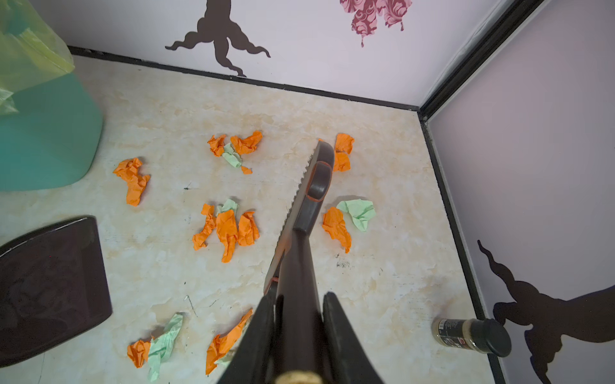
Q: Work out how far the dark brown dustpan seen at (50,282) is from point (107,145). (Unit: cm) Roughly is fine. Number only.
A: 24
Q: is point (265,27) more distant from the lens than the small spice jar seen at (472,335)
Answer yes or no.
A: Yes
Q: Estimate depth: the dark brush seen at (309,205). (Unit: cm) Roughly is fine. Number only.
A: 15
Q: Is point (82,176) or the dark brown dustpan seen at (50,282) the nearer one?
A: dark brown dustpan seen at (50,282)
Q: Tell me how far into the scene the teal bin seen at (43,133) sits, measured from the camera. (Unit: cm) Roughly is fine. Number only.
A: 30
